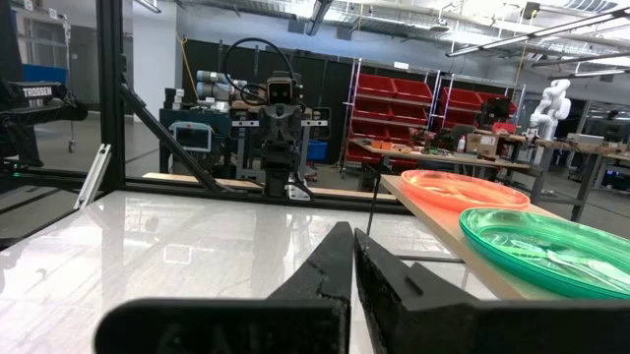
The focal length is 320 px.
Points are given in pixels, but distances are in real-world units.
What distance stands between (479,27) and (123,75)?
207.53 inches

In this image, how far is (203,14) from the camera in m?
4.938

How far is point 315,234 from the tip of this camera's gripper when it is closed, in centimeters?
49.8

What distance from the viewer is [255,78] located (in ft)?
14.342

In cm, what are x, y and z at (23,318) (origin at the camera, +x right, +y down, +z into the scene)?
(-29.9, 14.2, 32.3)

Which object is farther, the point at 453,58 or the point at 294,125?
the point at 453,58

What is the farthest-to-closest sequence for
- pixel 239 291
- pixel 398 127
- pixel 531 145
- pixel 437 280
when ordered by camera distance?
1. pixel 398 127
2. pixel 531 145
3. pixel 239 291
4. pixel 437 280

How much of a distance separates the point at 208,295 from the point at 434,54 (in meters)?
5.476

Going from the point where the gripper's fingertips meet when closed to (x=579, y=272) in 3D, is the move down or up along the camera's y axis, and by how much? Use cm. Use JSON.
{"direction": "down", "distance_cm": 4.8}

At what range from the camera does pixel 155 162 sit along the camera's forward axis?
3.819 meters

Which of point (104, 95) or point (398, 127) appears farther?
point (398, 127)

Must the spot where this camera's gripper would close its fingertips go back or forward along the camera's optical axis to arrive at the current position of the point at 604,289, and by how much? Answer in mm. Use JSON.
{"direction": "forward", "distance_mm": 83}

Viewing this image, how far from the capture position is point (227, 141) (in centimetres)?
266.2

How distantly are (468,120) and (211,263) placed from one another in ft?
14.531

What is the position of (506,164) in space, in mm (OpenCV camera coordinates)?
(1845, -136, 3064)

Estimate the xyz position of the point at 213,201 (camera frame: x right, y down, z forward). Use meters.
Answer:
(-0.226, 0.049, 0.699)

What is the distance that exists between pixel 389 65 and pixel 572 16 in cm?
231.5

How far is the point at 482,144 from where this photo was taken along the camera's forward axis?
330.9 centimetres

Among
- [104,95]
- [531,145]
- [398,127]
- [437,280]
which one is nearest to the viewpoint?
[437,280]

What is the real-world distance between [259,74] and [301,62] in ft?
2.017

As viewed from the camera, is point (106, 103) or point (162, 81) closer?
point (106, 103)

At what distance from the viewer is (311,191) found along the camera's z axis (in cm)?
78.9

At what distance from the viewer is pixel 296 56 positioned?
14.277 feet

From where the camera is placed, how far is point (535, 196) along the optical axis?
10.272ft

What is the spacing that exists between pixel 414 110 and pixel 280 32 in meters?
2.487

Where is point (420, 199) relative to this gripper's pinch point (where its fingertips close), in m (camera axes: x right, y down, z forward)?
(0.117, 0.006, 0.279)

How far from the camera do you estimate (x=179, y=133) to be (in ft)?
8.109
